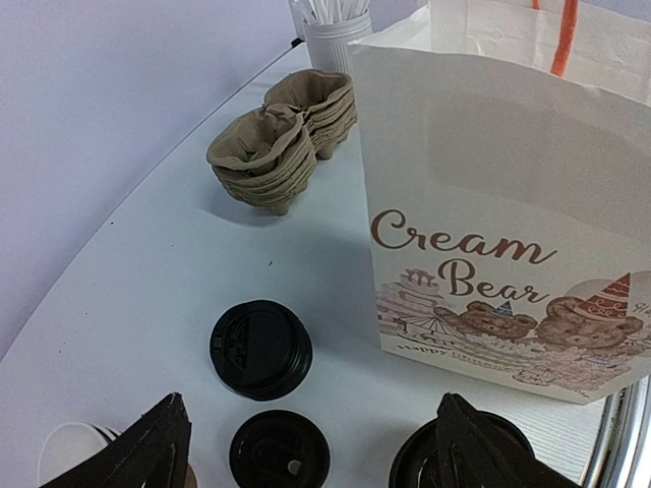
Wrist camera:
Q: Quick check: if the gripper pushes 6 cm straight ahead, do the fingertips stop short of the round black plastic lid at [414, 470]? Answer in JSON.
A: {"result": false}
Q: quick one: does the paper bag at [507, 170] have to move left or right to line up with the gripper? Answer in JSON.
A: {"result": "left"}
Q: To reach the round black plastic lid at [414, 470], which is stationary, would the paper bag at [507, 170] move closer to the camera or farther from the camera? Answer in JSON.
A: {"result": "farther"}
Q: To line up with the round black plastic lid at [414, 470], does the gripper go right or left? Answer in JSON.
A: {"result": "right"}
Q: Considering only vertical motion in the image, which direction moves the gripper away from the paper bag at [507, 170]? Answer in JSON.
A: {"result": "down"}
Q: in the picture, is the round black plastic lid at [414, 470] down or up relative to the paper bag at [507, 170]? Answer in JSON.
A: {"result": "down"}
